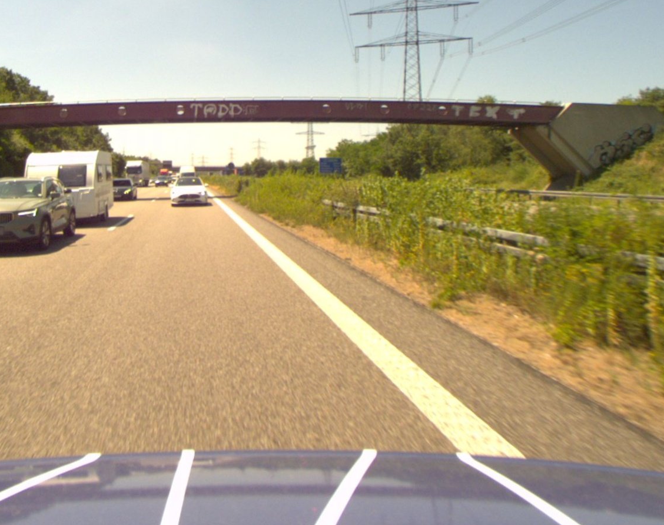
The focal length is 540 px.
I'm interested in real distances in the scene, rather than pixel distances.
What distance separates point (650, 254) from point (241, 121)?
35.3 m

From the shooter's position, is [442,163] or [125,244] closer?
[125,244]

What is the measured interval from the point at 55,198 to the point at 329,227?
6767mm

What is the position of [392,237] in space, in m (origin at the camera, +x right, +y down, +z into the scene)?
(0.97, -0.49, 10.57)

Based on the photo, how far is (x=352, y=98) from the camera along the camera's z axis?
123ft

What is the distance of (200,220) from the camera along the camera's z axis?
61.6 ft

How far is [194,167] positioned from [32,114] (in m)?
31.4

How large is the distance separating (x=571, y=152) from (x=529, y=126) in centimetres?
341

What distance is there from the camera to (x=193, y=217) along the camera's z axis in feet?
64.5

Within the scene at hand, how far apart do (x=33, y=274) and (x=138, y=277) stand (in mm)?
1926

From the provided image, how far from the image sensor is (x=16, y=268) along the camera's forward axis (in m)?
9.06

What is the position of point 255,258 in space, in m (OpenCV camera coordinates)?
(-1.53, -0.06, 10.40)

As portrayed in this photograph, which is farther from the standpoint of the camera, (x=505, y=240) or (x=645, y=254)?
(x=505, y=240)

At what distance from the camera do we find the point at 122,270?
8.97m

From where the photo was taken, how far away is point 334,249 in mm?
11555

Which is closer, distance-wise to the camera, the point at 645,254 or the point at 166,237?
the point at 645,254

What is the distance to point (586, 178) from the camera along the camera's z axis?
4226 cm

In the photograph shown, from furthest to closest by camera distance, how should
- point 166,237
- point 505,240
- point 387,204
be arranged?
1. point 166,237
2. point 387,204
3. point 505,240

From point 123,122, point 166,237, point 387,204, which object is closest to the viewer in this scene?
point 387,204

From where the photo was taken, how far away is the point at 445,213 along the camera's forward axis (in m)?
9.11

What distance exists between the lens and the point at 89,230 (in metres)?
15.4

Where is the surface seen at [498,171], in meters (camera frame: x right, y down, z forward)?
(16.42, -9.85, 62.16)

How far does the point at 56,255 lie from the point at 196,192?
49.6ft
